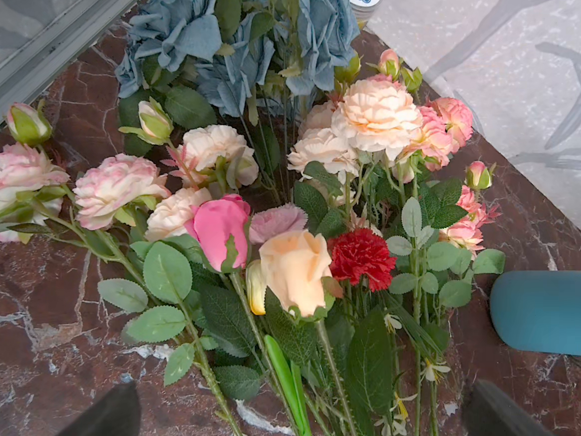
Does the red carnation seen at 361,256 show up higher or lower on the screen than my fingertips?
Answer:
The red carnation seen at 361,256 is higher in the picture.
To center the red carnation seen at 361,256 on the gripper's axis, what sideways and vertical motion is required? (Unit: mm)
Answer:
The gripper should go 51 millimeters to the right and 71 millimeters down.
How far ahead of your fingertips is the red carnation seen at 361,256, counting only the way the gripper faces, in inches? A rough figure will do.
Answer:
7 inches or so.
